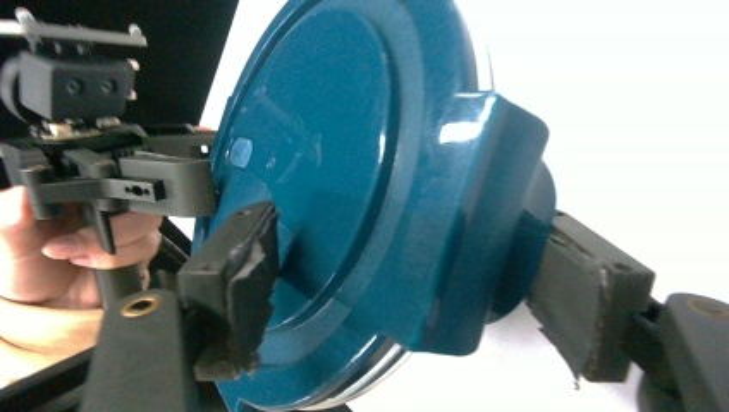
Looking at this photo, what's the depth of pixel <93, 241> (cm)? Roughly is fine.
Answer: Around 19 centimetres.
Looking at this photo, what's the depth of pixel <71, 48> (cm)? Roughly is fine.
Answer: Around 20 centimetres.
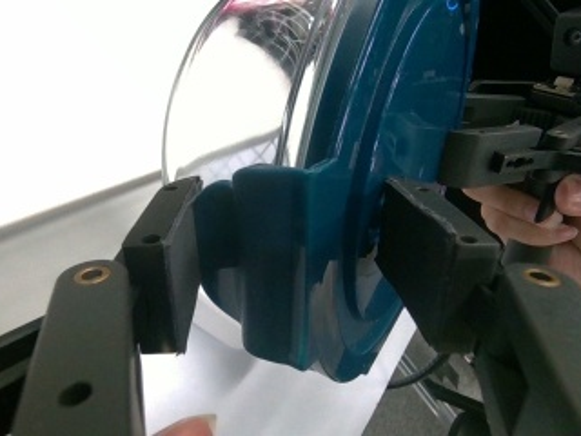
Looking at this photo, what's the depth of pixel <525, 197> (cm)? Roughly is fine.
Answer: Around 23 centimetres.
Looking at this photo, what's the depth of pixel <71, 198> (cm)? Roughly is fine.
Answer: Around 37 centimetres.
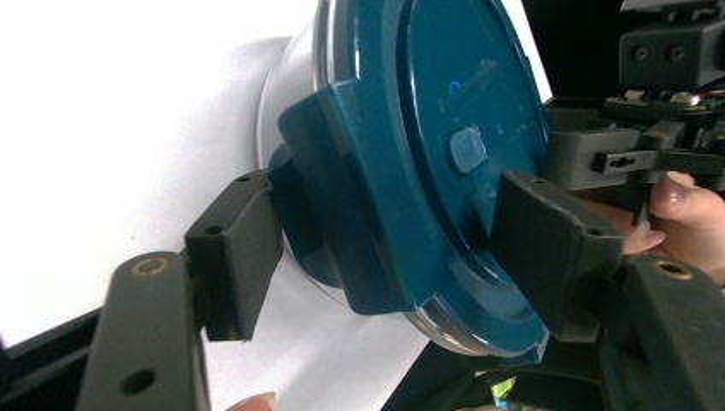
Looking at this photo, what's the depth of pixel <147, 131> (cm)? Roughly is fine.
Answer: Around 11 centimetres.
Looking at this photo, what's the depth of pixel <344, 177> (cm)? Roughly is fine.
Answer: Around 8 centimetres.
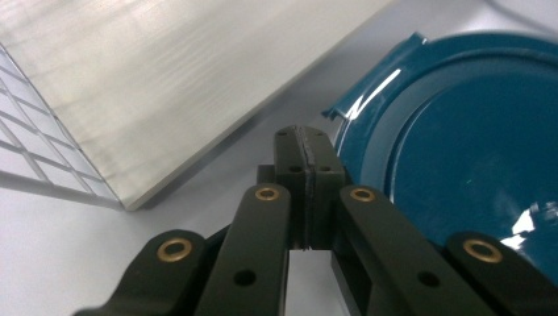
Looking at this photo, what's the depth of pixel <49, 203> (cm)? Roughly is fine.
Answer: Around 15 centimetres.
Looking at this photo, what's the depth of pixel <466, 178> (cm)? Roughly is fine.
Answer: Around 10 centimetres.
